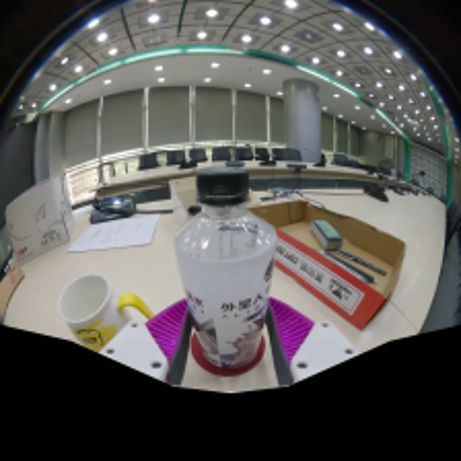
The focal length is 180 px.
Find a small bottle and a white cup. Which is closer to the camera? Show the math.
Small bottle: at (225, 254), depth ≈ 9.1 cm
White cup: at (89, 305), depth ≈ 14.7 cm
Depths: 9.1 < 14.7
Closer to the camera: small bottle
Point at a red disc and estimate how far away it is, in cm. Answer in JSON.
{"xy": [196, 348], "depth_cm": 17.6}
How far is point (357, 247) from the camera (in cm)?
36.3
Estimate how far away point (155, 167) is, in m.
3.969
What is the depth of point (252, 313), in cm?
10.4
